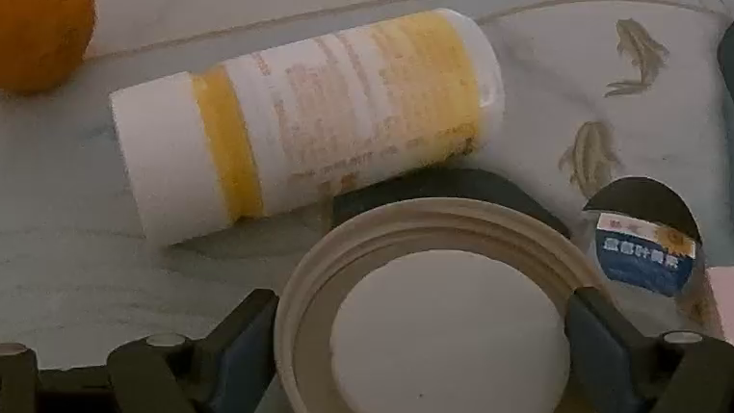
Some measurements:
In an unmirrored copy of the camera image, which side of the lid would the orange @ (25, 17) appear on: left or right? Left
On a mirror-reversed display of this view, which side of the orange @ (25, 17) would the lid show up on, right or left? Left
If objects were handed over in order from the top of the image to the bottom, which of the orange @ (25, 17) or the bottle @ (307, 121) would be handed over first? The orange
Suppose a cable pulls the lid and the orange @ (25, 17) toward the lens at the same speed. Does the orange @ (25, 17) arrive first? No
If the photo is trimmed a little at a time from the bottom, which of the lid or the bottle @ (307, 121) gets cut off first? The lid
